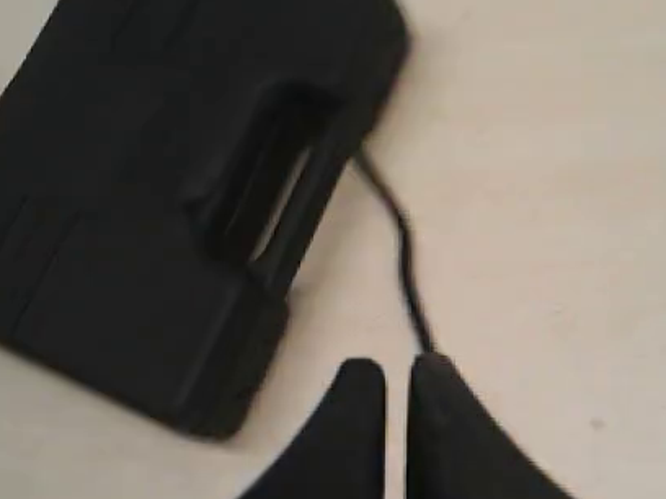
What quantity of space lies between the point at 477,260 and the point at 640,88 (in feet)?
0.42

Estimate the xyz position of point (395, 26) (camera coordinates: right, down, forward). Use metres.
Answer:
(0.035, -0.124, 0.444)

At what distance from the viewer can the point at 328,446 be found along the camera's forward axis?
89 millimetres

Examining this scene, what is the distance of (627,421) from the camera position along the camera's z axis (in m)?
0.35

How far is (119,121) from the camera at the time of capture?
1.438 ft

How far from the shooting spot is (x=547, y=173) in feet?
1.36

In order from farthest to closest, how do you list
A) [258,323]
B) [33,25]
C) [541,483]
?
[33,25] > [258,323] > [541,483]

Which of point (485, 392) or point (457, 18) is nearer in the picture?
point (485, 392)

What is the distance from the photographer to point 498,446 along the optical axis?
0.09m

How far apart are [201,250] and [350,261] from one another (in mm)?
85

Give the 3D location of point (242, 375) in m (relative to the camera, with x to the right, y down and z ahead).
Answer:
(-0.040, 0.056, 0.362)

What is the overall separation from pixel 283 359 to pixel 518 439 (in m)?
0.13

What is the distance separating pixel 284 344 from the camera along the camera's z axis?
16.63 inches

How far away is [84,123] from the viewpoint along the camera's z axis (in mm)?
446

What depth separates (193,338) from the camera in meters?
0.37

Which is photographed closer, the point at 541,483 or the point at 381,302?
the point at 541,483

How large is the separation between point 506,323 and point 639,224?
0.266 ft

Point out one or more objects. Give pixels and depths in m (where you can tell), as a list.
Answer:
- cord (405, 251)
- case (160, 196): 0.407 m
